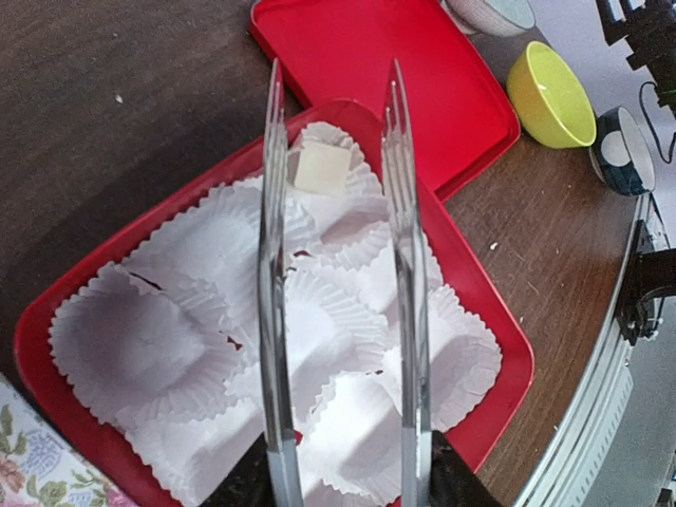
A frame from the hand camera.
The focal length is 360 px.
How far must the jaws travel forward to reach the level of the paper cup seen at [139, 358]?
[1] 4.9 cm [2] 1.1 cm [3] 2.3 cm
1

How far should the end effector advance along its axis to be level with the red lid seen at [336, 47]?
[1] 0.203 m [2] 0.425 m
1

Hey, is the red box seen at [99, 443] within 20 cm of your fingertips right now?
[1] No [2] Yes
2

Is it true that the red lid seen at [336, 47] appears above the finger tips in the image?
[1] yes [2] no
1

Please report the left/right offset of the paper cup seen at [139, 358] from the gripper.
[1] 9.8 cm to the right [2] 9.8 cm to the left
2

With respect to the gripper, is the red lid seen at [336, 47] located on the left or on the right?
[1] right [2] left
2

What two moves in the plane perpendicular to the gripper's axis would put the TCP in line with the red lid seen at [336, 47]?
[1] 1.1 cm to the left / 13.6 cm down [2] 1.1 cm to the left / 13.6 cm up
2

